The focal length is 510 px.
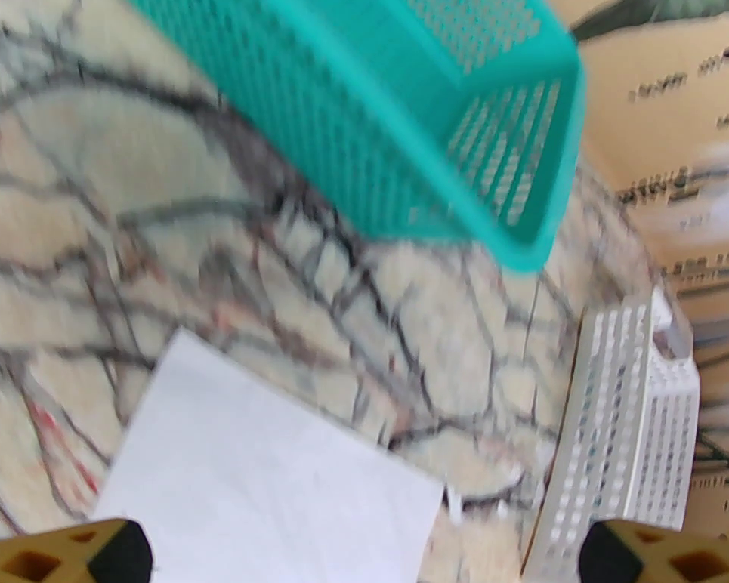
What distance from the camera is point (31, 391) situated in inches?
6.68

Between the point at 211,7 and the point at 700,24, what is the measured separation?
48.7 cm

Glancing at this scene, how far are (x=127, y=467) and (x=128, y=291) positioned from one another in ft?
0.26

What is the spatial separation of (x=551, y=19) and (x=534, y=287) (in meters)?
0.23

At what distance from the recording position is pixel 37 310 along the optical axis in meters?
0.18

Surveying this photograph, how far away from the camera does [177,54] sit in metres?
0.24

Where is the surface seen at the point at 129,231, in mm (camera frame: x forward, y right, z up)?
(211, -107, 28)

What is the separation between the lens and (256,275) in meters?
0.25

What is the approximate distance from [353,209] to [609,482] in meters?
0.28

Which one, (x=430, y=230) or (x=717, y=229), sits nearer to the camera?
(x=430, y=230)

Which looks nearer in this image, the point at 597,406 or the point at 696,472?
the point at 597,406

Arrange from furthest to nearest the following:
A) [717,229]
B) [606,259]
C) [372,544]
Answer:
[717,229], [606,259], [372,544]

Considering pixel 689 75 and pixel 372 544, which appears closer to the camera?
pixel 372 544

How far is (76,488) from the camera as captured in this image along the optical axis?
0.17m

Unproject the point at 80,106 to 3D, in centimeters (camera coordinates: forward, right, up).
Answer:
(20.0, -13.6, 9.0)

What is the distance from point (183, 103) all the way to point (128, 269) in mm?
93

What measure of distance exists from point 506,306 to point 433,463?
14.2 cm

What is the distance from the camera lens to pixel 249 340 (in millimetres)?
242

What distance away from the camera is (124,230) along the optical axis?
0.687 feet

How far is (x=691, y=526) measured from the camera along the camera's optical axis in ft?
2.19

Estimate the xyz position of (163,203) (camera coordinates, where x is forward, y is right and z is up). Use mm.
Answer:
(224, -95, 42)

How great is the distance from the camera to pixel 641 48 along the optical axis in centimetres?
43.7

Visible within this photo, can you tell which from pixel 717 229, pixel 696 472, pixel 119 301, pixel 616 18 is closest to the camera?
pixel 119 301
